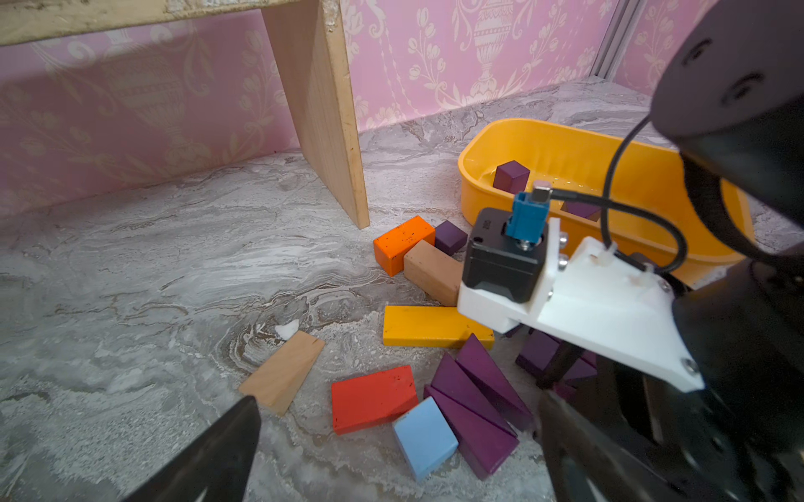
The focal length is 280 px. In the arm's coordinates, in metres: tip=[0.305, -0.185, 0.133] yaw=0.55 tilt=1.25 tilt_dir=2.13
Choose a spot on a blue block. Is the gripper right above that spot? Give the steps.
Blue block: at (422, 431)
Spot straight below the gripper: (401, 472)
Offset right in the picture ≈ 0.013 m
Offset up in the picture ≈ 0.015 m
Picture right, in the arm's axes = (cos(yaw), sin(yaw)) = (cos(0.55), sin(0.55)) = (0.853, 0.523)
Picture up, in the arm's axes = (-sin(yaw), cos(yaw)) = (-0.523, 0.853)
Move = offset right · picture right + offset up · picture up = 0.013 · (0.853, 0.523) + 0.015 · (-0.523, 0.853) = (0.003, 0.020) m
Target = tip + move = (0.305, -0.185) + (0.003, 0.020) = (0.308, -0.165) m
Distance to move = √(0.003² + 0.020²) = 0.02022 m
Lined up (within 0.02 m)? 0.02022 ≥ 0.02, so no
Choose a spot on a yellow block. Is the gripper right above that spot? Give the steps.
Yellow block: at (417, 326)
Spot straight below the gripper: (401, 472)
Offset right in the picture ≈ 0.013 m
Offset up in the picture ≈ 0.090 m
Picture right, in the arm's axes = (cos(yaw), sin(yaw)) = (cos(0.55), sin(0.55)) = (0.853, 0.523)
Picture up, in the arm's axes = (-sin(yaw), cos(yaw)) = (-0.523, 0.853)
Move = offset right · picture right + offset up · picture up = 0.013 · (0.853, 0.523) + 0.090 · (-0.523, 0.853) = (-0.036, 0.084) m
Target = tip + move = (0.305, -0.185) + (-0.036, 0.084) = (0.269, -0.101) m
Distance to move = √((-0.036)² + 0.084²) = 0.091 m
Lined up (within 0.02 m)? 0.091 ≥ 0.02, so no
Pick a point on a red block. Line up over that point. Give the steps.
Red block: at (375, 398)
Spot straight below the gripper: (401, 472)
Offset right in the picture ≈ -0.019 m
Offset up in the picture ≈ 0.038 m
Picture right, in the arm's axes = (cos(yaw), sin(yaw)) = (cos(0.55), sin(0.55)) = (0.853, 0.523)
Picture up, in the arm's axes = (-sin(yaw), cos(yaw)) = (-0.523, 0.853)
Move = offset right · picture right + offset up · picture up = -0.019 · (0.853, 0.523) + 0.038 · (-0.523, 0.853) = (-0.036, 0.022) m
Target = tip + move = (0.305, -0.185) + (-0.036, 0.022) = (0.269, -0.163) m
Distance to move = √((-0.036)² + 0.022²) = 0.042 m
Already lined up (within 0.02 m)? 0.042 ≥ 0.02, so no
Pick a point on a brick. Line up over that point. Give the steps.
Brick: at (395, 243)
Spot straight below the gripper: (401, 472)
Offset right in the picture ≈ -0.006 m
Offset up in the picture ≈ 0.168 m
Picture right, in the arm's axes = (cos(yaw), sin(yaw)) = (cos(0.55), sin(0.55)) = (0.853, 0.523)
Picture up, in the arm's axes = (-sin(yaw), cos(yaw)) = (-0.523, 0.853)
Move = offset right · picture right + offset up · picture up = -0.006 · (0.853, 0.523) + 0.168 · (-0.523, 0.853) = (-0.093, 0.140) m
Target = tip + move = (0.305, -0.185) + (-0.093, 0.140) = (0.212, -0.045) m
Distance to move = √((-0.093)² + 0.140²) = 0.168 m
Already lined up (within 0.02 m)? 0.168 ≥ 0.02, so no
